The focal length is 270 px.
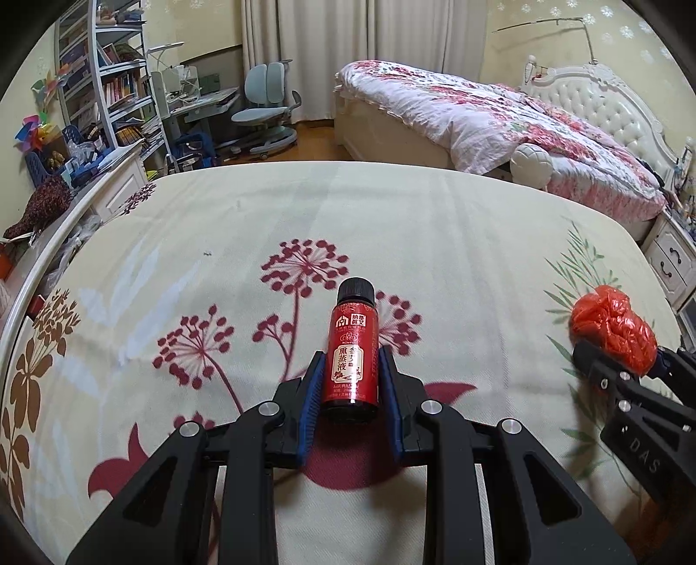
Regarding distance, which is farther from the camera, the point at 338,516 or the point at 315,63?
the point at 315,63

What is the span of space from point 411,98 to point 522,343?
35.01 inches

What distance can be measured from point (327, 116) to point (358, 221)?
2.655m

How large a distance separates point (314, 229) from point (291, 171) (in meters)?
0.115

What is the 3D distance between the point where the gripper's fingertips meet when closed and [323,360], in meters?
0.024

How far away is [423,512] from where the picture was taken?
0.079m

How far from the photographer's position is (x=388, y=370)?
0.321 ft

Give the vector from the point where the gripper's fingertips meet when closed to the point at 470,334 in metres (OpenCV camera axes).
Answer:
(0.067, -0.012, 0.004)

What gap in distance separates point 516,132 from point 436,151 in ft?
0.697

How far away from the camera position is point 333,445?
0.333 feet

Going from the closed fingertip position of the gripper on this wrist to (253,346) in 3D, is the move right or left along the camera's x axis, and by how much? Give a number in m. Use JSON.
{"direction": "left", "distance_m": 0.050}

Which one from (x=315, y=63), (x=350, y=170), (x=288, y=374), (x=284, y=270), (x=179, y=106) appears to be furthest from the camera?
(x=315, y=63)

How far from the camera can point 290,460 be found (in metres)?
0.062

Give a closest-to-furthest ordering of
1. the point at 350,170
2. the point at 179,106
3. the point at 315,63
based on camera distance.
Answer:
the point at 350,170, the point at 179,106, the point at 315,63

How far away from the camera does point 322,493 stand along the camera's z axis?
8.7 centimetres

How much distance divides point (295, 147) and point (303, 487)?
7.544 feet

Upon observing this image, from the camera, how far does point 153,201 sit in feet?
0.826

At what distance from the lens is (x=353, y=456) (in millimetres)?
98

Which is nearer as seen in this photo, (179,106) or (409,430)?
(409,430)

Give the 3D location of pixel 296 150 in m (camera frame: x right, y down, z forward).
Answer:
(-0.428, -1.135, 1.897)

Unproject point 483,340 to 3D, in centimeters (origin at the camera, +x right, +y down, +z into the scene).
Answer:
(7.4, 2.6, 13.2)

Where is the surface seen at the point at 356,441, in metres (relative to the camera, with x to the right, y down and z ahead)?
(0.003, 0.064, 0.103)

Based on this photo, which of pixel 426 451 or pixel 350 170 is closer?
pixel 426 451

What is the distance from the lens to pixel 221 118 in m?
1.865

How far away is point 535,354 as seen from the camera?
0.124 meters

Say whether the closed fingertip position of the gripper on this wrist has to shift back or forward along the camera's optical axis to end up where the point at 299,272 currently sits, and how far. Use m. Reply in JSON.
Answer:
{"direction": "forward", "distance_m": 0.036}

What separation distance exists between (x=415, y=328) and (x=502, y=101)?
4.224 ft
